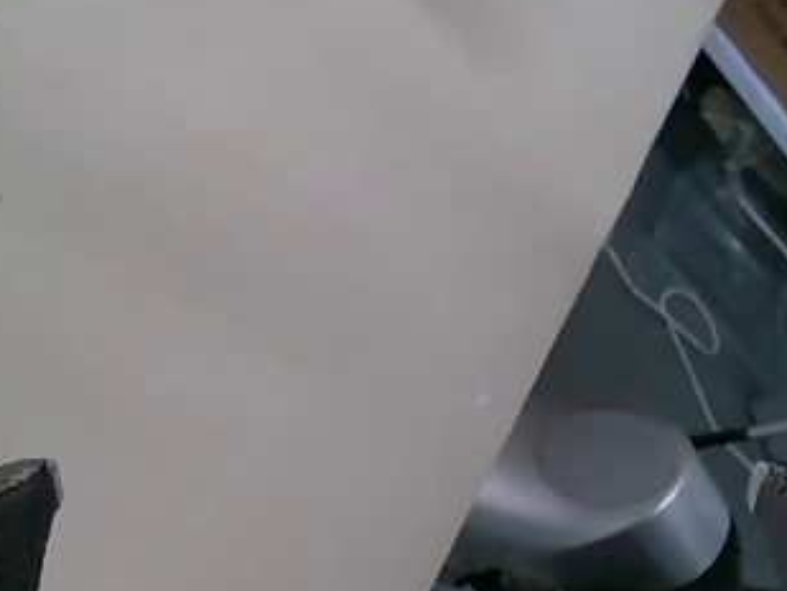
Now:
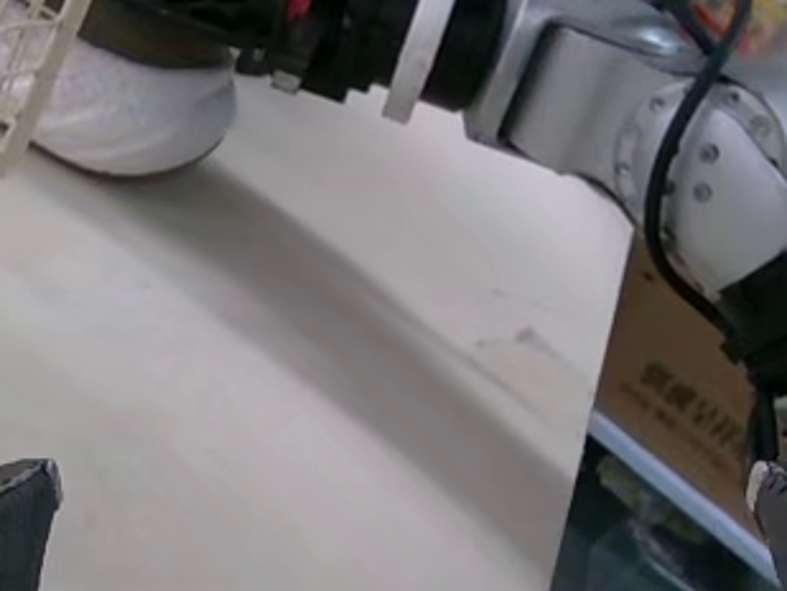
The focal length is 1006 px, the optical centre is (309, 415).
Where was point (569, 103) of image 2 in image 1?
out of view
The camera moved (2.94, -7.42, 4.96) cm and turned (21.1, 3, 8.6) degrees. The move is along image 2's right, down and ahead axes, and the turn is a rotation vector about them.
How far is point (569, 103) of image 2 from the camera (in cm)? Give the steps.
Same point in image 1: out of view, so can't triangulate
Estimated depth ≈ 33.0 cm
